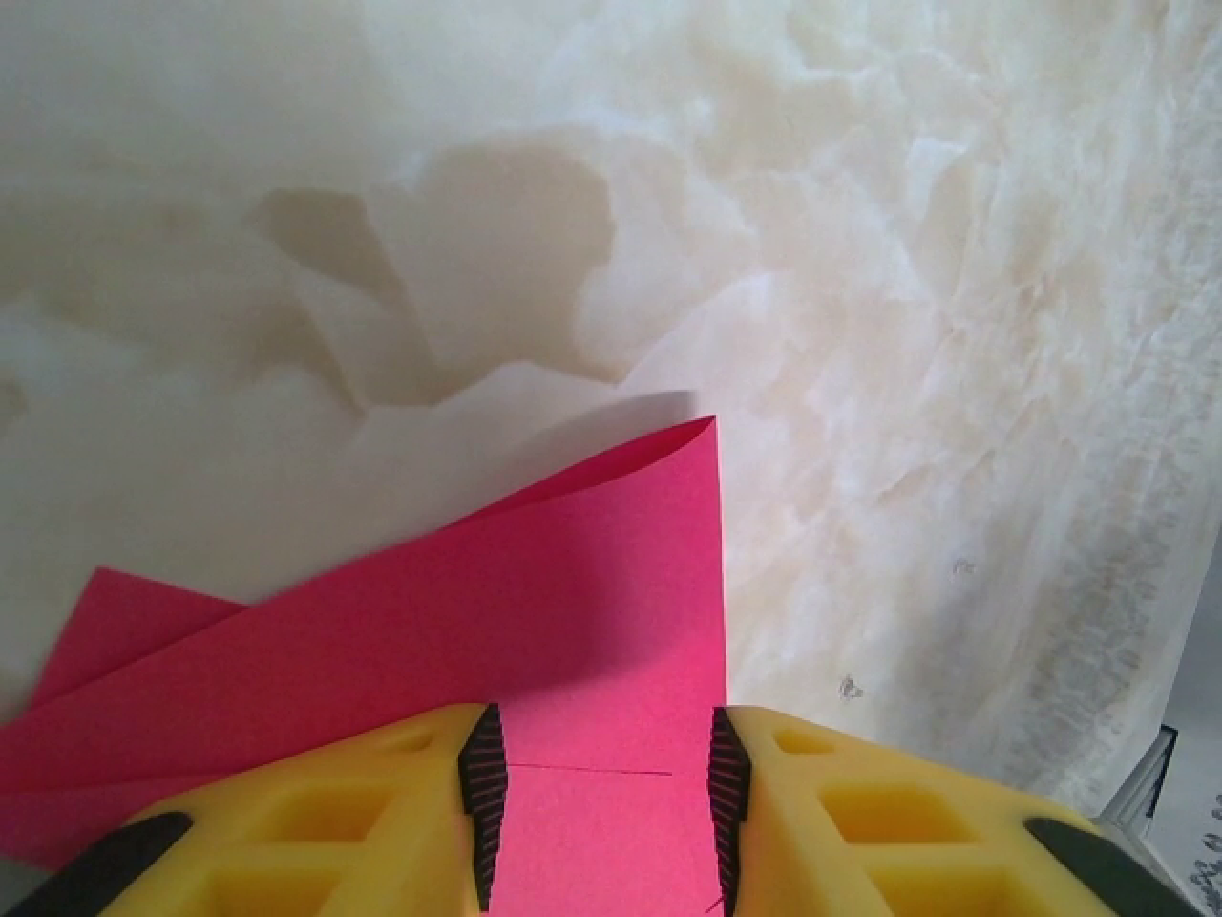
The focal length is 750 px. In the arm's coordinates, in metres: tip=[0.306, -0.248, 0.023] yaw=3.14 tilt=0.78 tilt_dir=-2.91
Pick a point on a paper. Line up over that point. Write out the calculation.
Paper: pixel (566, 602)
Going straight down, the gripper lands at: (564, 712)
Error right in the image ≈ 0.000 m
Error up in the image ≈ 0.017 m
Image right, in the arm's axes = (cos(yaw), sin(yaw)) = (cos(3.14), sin(3.14)) = (-1.000, 0.002)
Image up, in the arm's axes = (-sin(yaw), cos(yaw)) = (-0.002, -1.000)
Move = error right × image right + error up × image up = 0.000 × (-1.000, 0.002) + 0.017 × (-0.002, -1.000) = (0.000, -0.017) m
New position = tip + move = (0.306, -0.248) + (0.000, -0.017) = (0.306, -0.265) m
Distance to move = √(0.000² + (-0.017)²) = 0.017 m
Already lined up (within 0.02 m)? 0.017 < 0.02, so yes
